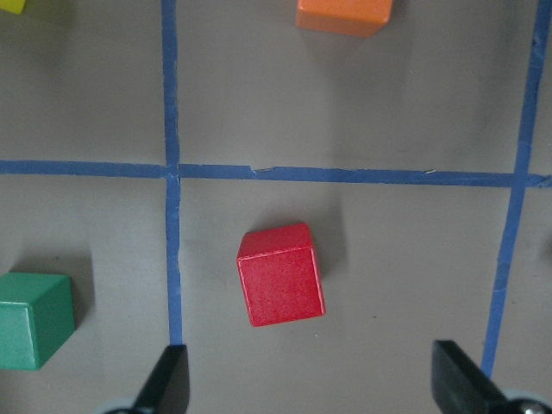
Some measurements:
- Depth of the spot at [118, 137] from the viewer, in millimetres? Answer in JSON.
- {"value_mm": 279}
- At what distance from the camera does the spot at [298, 158] appear, in millimetres? Answer in JSON.
- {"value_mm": 281}
- What depth does the camera see the spot at [187, 180] at, in millimetres? Answer in JSON.
- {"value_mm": 286}
- How far is the spot at [51, 226] away from the spot at [220, 173], in millimetres? Answer in JSON.
- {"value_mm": 132}
- Can you estimate how far the spot at [298, 158] is from the spot at [118, 137], in millimetres? Answer in JSON.
- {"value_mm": 126}
- How much is the distance from the spot at [95, 258] to the spot at [323, 106], in millimetres? Answer in JSON.
- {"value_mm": 200}
